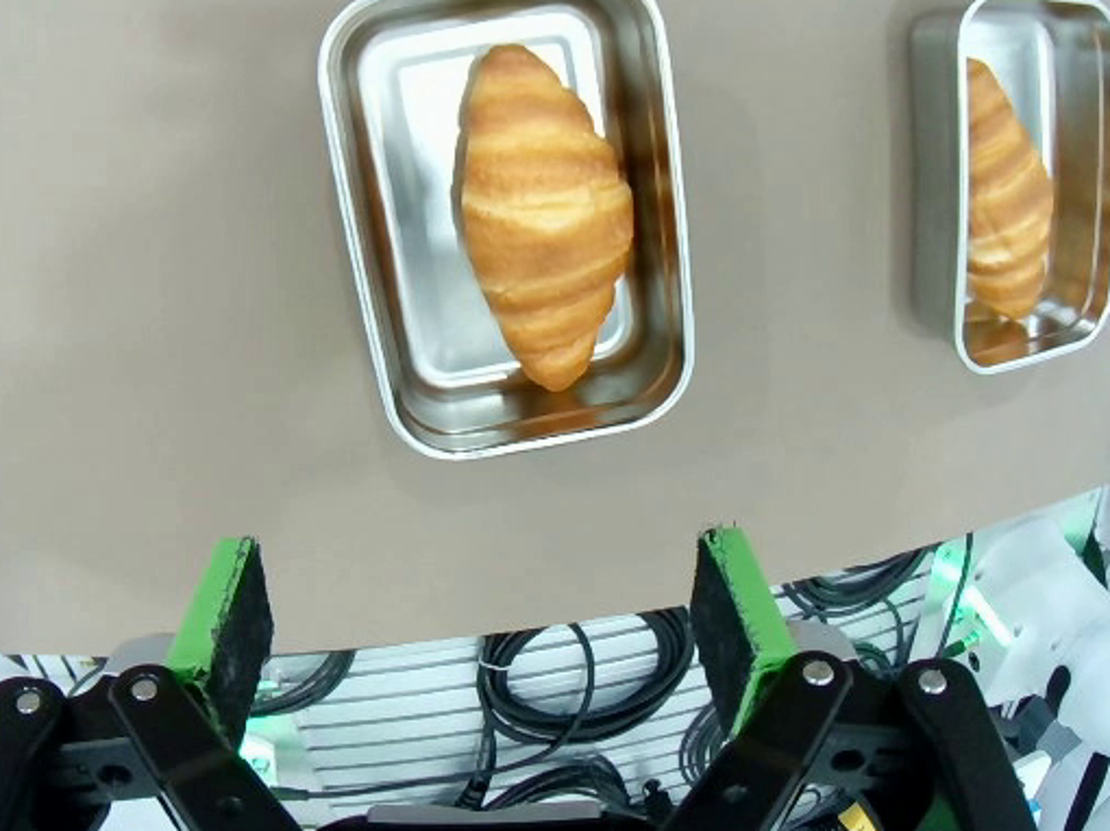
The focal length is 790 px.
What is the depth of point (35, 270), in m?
0.333
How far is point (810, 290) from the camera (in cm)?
36.5
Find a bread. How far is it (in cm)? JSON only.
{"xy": [545, 194], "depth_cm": 29.2}
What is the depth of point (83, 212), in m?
0.326
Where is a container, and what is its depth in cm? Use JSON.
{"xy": [399, 51], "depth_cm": 31.5}
